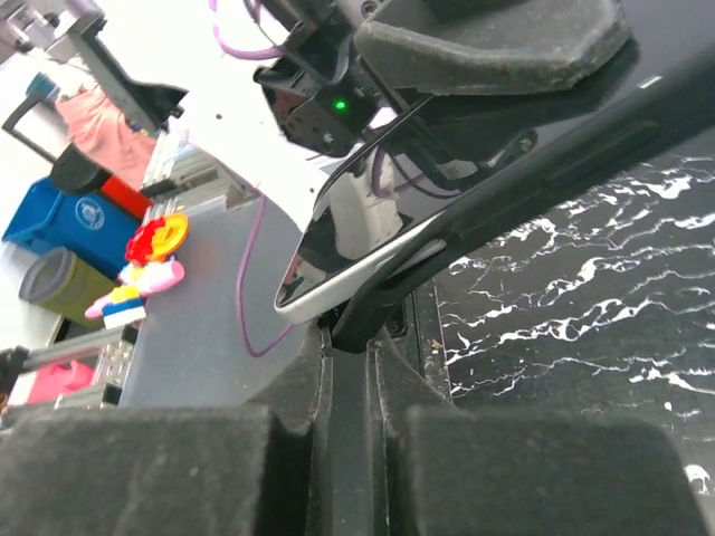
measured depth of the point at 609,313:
45.6cm
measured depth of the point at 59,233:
195.7cm
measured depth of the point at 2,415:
78.3cm
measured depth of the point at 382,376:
9.5cm
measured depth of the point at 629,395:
41.0cm
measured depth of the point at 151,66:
35.6cm
